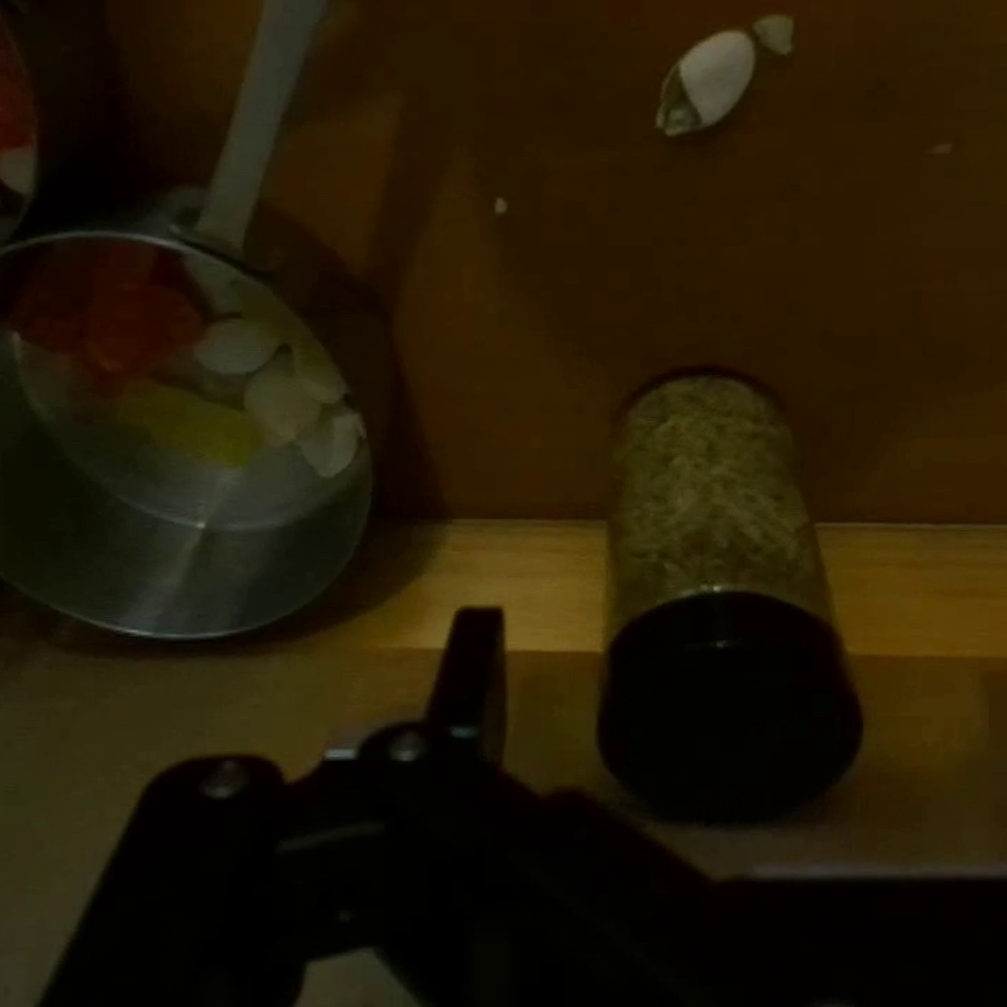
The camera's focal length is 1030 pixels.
I'm curious how wide the black lid at pixel (732,704) is. Use centimetres.
Answer:
Approximately 4.7 cm
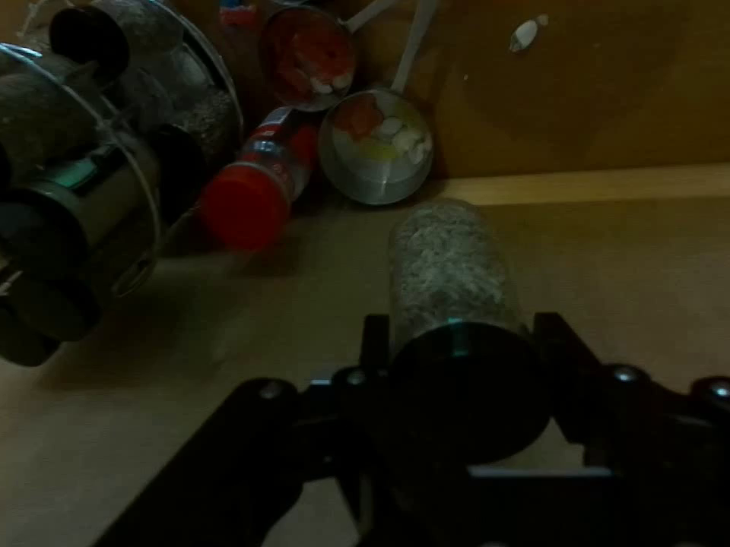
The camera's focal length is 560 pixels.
I'm curious how wide the red-lidded jar at pixel (249,196) is. Use centimetres.
Answer:
Approximately 4.8 cm
